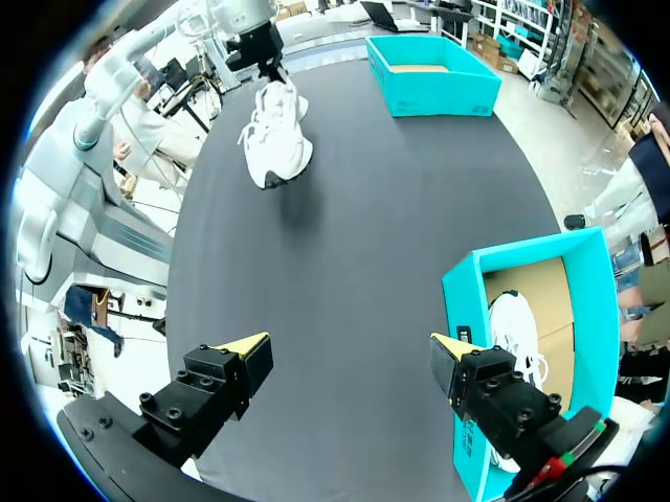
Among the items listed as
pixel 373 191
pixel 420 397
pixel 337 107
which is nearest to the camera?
pixel 420 397

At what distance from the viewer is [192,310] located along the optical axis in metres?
0.405

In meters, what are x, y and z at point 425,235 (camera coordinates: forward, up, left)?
(0.373, 0.038, -0.131)

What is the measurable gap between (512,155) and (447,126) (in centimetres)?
18.3

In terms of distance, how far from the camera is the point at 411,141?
44.1 cm

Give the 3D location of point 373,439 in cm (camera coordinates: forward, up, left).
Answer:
(28.0, -31.3, -3.7)

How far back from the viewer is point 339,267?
381mm

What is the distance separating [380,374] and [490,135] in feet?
1.980

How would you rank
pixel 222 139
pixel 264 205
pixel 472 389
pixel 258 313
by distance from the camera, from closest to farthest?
pixel 472 389, pixel 258 313, pixel 264 205, pixel 222 139

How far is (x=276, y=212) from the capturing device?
0.438 m

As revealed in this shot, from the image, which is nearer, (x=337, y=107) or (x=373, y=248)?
(x=373, y=248)

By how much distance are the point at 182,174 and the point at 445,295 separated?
62.91 inches

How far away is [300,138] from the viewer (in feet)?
0.986

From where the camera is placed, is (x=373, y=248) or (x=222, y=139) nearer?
(x=373, y=248)

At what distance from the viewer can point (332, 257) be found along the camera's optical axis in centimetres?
38.8

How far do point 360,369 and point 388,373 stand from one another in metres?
0.046

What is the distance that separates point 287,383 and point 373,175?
432 millimetres

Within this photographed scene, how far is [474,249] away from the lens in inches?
13.80

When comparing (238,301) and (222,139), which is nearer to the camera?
(238,301)

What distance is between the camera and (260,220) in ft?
1.442

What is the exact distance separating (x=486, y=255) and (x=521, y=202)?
0.931 feet

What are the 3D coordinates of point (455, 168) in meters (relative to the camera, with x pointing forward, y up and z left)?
(0.404, 0.188, -0.222)

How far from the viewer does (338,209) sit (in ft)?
1.359
